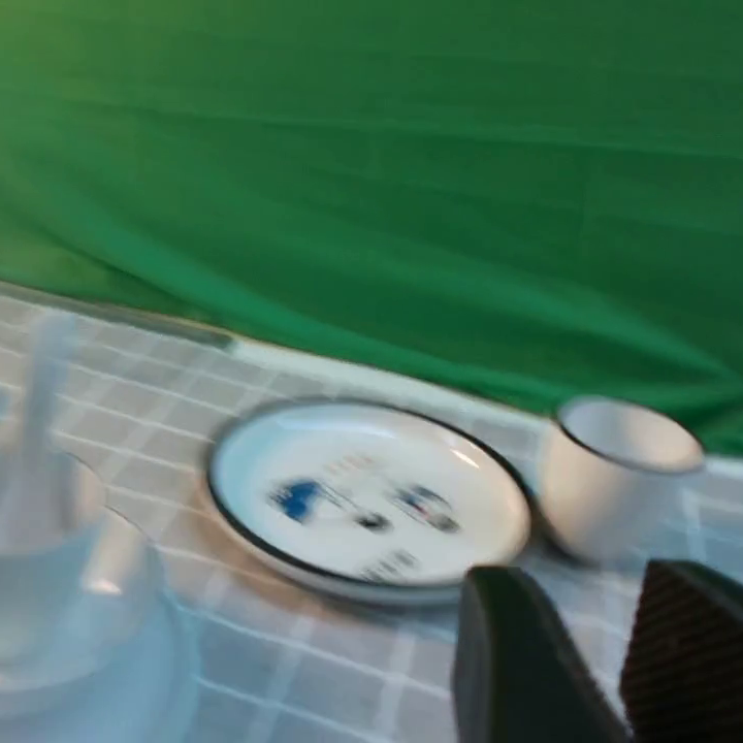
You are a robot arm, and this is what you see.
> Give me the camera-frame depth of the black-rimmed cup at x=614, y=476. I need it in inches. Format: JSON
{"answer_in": 19.0}
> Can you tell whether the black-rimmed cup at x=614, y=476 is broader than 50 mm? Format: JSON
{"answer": true}
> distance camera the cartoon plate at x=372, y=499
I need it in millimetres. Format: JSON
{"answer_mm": 545}
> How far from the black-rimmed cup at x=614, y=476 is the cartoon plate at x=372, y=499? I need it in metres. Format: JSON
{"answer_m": 0.133}
